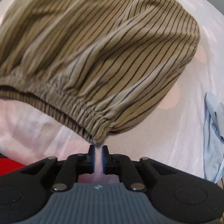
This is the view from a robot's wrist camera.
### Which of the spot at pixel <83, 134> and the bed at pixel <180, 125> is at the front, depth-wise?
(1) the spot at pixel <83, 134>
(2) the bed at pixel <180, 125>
(1) the spot at pixel <83, 134>

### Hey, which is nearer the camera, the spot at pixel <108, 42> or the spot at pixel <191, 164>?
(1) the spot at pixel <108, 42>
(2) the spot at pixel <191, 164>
(1) the spot at pixel <108, 42>

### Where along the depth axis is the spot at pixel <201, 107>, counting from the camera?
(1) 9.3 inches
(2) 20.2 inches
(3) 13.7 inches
(1) 9.3 inches

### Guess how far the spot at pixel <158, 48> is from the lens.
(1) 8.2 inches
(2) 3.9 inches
(1) 8.2 inches

